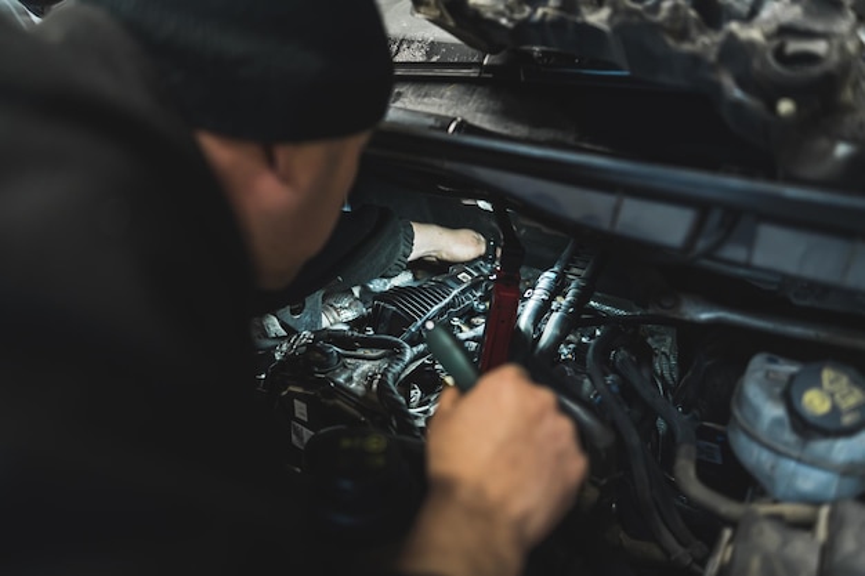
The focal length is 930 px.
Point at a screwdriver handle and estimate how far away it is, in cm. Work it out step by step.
Position in the image: (452, 357)
Edge pixels: (427, 322), (473, 386)
Size in the image = √((473 − 427)² + (386 − 322)²) = 79 px
Physical size ≈ 7.3 cm
Distance from the camera = focal length × physical size / size in the image = 930 × 7.3 / 79 = 85.9 cm
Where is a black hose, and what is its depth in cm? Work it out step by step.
Position in the image: (630, 448)
Edge pixels: (594, 340), (677, 564)
Size in the image = √((677 − 594)² + (564 − 340)²) = 239 px
Physical size ≈ 24.0 cm
Distance from the camera = focal length × physical size / size in the image = 930 × 24.0 / 239 = 93.4 cm
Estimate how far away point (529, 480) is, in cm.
75.3
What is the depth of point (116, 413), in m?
0.599
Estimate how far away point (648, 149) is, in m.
0.852
